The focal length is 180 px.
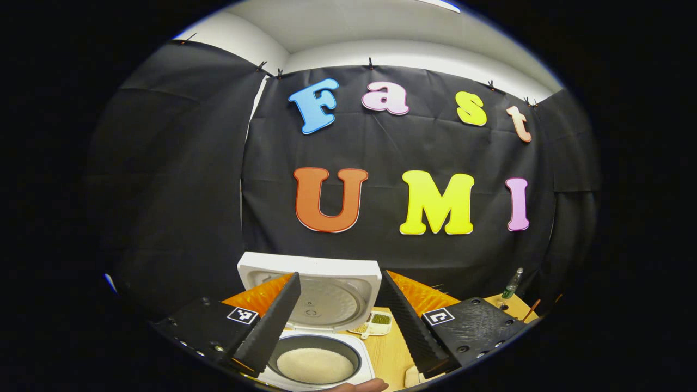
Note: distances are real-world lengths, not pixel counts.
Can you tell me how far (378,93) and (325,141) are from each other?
1.147 feet

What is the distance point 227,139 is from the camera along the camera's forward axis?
0.571 meters

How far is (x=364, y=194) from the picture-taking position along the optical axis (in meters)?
0.655

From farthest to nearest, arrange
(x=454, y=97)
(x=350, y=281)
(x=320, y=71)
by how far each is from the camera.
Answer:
1. (x=320, y=71)
2. (x=454, y=97)
3. (x=350, y=281)

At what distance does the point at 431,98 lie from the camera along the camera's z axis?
0.589m

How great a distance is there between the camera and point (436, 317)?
61 mm

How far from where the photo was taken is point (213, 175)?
1.772 feet

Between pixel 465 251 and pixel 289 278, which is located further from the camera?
pixel 465 251

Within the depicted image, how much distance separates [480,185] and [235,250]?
1.099m

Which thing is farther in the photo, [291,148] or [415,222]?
[291,148]

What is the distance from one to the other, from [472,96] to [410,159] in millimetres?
551

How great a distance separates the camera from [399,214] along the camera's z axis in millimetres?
635

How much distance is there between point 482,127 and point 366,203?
67.3cm

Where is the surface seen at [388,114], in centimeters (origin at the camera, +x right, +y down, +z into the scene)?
(16.8, -40.1, 63.5)

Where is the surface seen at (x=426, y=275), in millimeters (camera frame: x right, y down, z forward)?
(325, 359, 604)

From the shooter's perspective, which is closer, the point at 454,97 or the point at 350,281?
the point at 350,281

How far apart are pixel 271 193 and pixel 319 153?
275mm

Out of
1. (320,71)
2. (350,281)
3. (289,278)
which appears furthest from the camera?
(320,71)

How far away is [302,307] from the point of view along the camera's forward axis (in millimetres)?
244

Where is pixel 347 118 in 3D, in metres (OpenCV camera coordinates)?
(-0.005, -0.387, 0.664)

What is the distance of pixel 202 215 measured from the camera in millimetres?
501

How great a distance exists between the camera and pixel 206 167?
19.97 inches

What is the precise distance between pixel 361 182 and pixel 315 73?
2.343 feet
